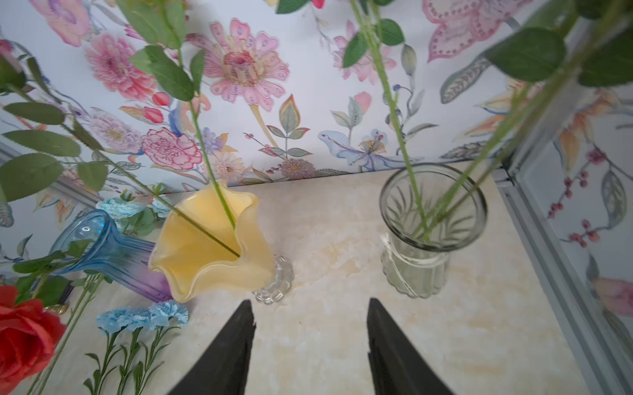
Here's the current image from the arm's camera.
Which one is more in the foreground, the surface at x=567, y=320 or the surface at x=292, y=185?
The surface at x=567, y=320
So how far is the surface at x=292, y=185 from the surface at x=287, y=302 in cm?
Approximately 26.1 cm
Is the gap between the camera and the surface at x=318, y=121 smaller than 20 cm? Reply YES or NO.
NO
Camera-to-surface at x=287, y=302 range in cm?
Approximately 42.5 cm
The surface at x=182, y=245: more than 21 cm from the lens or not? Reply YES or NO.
YES
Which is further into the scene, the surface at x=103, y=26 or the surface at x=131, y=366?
The surface at x=131, y=366
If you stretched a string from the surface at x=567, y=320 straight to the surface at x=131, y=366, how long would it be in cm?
Approximately 75.0 cm
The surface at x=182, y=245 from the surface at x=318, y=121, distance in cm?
Approximately 30.6 cm
